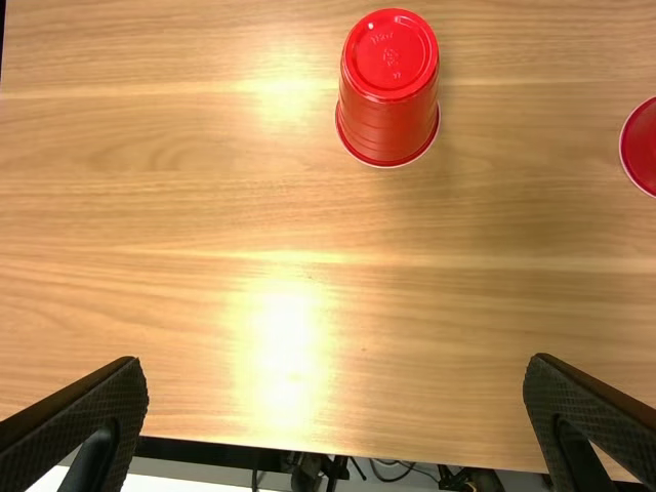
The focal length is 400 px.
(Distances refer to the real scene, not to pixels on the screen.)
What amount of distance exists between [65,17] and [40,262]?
254 mm

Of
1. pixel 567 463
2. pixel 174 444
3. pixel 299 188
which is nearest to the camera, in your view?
pixel 567 463

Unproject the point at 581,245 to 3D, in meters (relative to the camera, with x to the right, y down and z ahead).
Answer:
(0.218, 0.001, 0.347)

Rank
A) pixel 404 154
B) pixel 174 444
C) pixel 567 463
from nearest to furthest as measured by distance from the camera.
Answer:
pixel 567 463 < pixel 404 154 < pixel 174 444

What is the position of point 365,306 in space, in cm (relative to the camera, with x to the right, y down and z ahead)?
(3.1, 5.7, 36.5)

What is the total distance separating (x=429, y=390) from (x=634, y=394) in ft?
0.561

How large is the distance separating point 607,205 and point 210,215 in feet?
1.176

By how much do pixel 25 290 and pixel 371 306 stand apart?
13.79 inches

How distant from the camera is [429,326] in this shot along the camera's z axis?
35.8 cm

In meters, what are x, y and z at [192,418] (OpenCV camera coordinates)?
(-0.133, 0.166, 0.379)

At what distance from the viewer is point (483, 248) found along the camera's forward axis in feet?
1.168

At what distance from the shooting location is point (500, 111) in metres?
0.359

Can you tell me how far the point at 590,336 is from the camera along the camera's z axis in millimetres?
343

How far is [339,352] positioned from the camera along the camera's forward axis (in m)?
0.366

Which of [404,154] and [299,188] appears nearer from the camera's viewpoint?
[404,154]

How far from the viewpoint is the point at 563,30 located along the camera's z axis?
0.355 metres

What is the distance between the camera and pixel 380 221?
367 mm

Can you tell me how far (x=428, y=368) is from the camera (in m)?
0.357

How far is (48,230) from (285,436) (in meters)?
0.313

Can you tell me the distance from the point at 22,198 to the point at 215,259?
218 mm

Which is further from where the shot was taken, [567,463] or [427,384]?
[427,384]

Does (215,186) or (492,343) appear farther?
(215,186)

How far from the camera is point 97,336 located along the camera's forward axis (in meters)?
0.393
